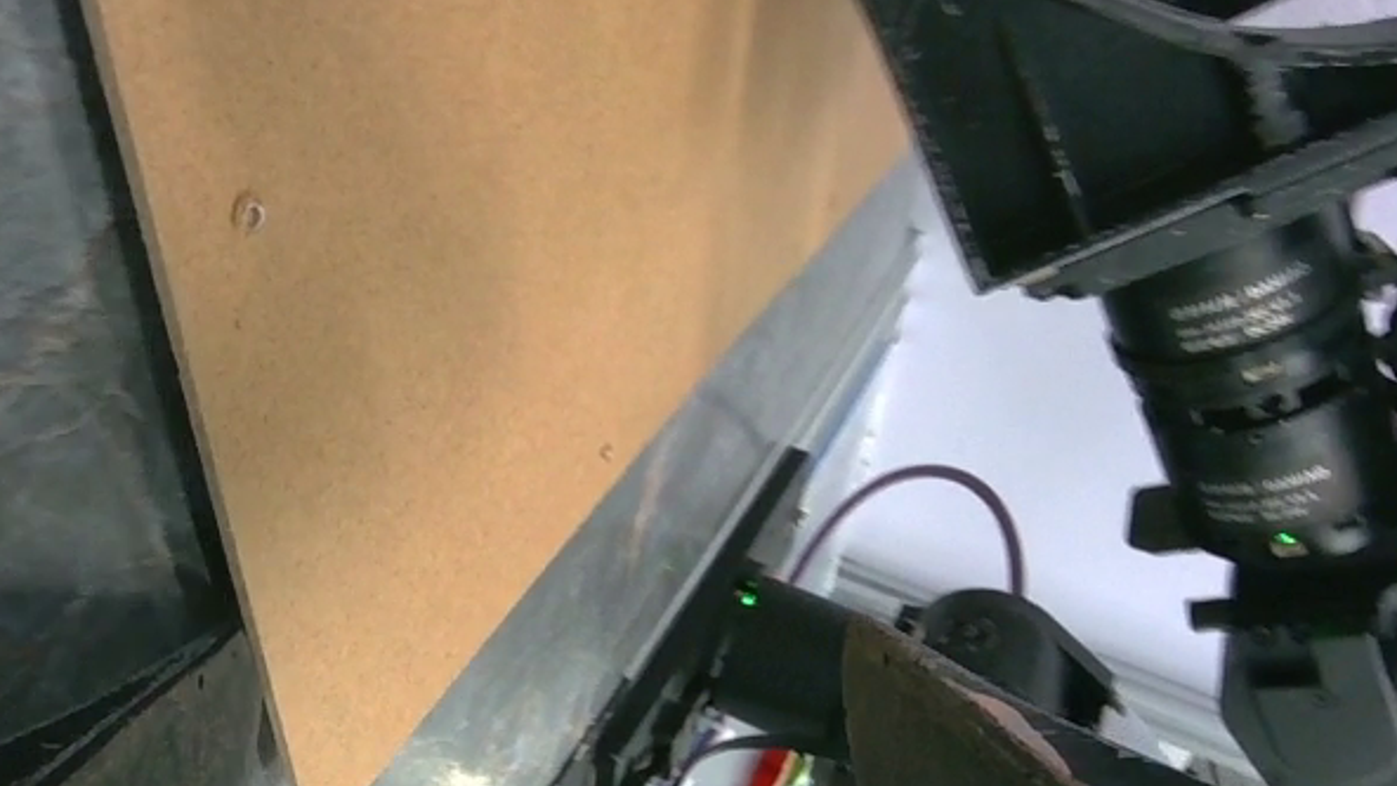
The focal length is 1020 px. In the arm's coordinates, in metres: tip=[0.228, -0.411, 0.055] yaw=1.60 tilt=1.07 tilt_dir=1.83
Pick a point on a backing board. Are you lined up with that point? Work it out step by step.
Backing board: at (499, 156)
Spot straight below the gripper: (324, 551)
Gap right in the picture ≈ 0.052 m
Gap up in the picture ≈ 0.048 m
Picture right, in the arm's axes = (cos(yaw), sin(yaw)) = (cos(1.60), sin(1.60)) = (-0.029, 1.000)
Picture up, in the arm's axes = (-sin(yaw), cos(yaw)) = (-1.000, -0.029)
Move = gap right * picture right + gap up * picture up = 0.052 * (-0.029, 1.000) + 0.048 * (-1.000, -0.029) = (-0.050, 0.051) m
Goal = tip + move = (0.228, -0.411) + (-0.050, 0.051) = (0.178, -0.360) m
Length of the move = sqrt((-0.050)^2 + 0.051^2) = 0.071 m
Lined up (within 0.02 m)? 0.071 >= 0.02, so no
